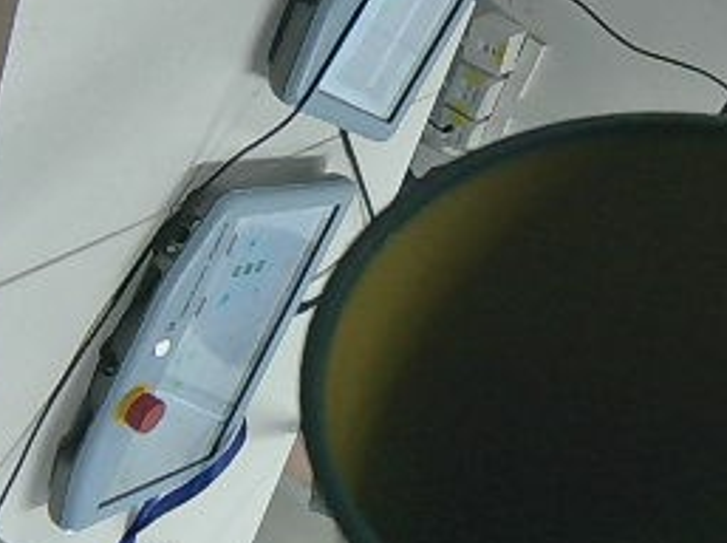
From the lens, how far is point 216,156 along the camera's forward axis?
952 mm

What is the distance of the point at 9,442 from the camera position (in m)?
0.941

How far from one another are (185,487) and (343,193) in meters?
0.296

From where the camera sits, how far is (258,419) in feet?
4.323

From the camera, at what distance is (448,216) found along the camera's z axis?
0.508ft

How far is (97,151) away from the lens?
82.1 centimetres

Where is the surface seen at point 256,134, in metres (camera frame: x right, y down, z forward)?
(-0.077, -0.101, 0.982)

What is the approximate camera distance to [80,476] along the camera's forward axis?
39.30 inches

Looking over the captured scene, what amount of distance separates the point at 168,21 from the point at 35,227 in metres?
0.146

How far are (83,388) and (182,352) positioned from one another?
0.247ft

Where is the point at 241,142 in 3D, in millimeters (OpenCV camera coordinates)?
(-86, -93, 967)

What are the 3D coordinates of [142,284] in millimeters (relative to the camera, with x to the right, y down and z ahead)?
(-154, 9, 963)

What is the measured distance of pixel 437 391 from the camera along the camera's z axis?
16.9 cm

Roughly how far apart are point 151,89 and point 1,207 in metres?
0.120

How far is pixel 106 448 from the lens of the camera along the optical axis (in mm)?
1001

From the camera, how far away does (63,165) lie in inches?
31.56

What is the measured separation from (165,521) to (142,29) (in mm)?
620
